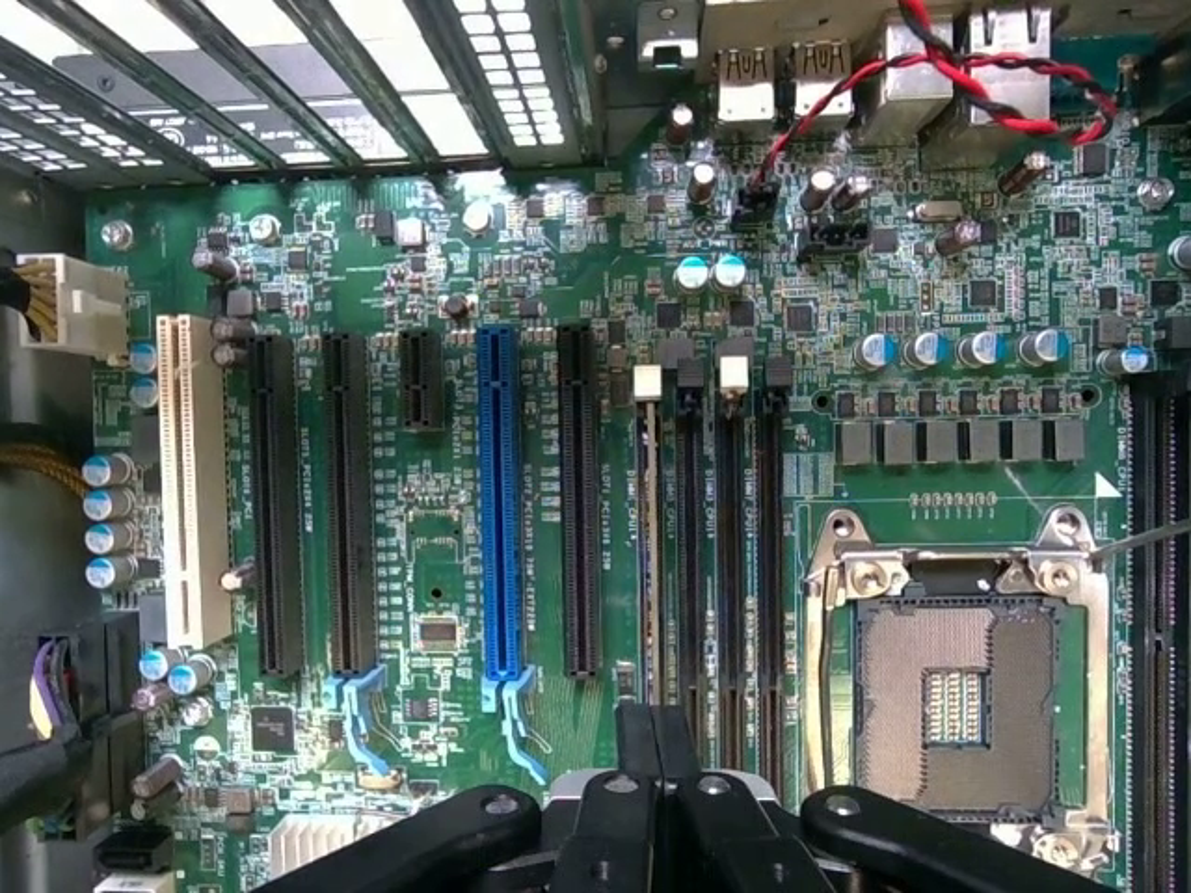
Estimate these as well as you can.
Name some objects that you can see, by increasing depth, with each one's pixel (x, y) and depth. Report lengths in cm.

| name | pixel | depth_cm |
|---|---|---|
| white plastic connector | [734, 378] | 17.2 |
| white plastic connector | [646, 378] | 17.6 |
| black cable connector | [756, 205] | 17.9 |
| white plastic connector | [90, 302] | 18.4 |
| white plastic connector | [190, 384] | 18.5 |
| green motherboard | [832, 482] | 18.9 |

